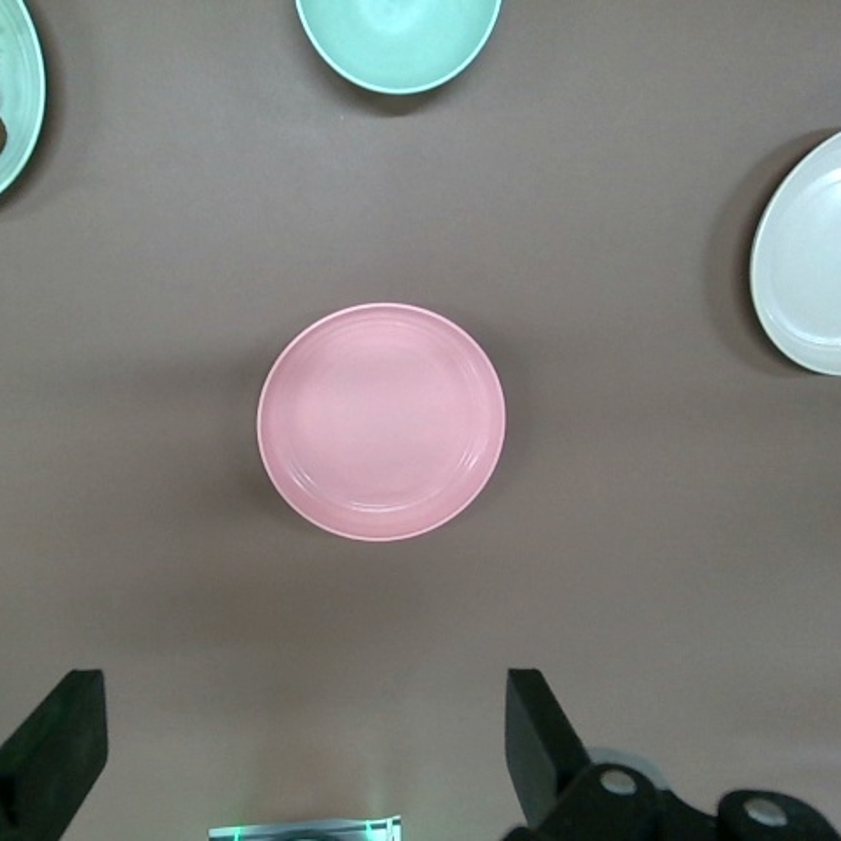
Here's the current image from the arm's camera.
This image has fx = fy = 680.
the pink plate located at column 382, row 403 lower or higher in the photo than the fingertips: higher
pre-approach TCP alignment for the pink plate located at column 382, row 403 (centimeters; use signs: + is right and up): (3.6, 4.7)
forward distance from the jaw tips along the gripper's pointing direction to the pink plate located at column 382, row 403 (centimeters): 40.3
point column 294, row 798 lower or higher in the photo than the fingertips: lower
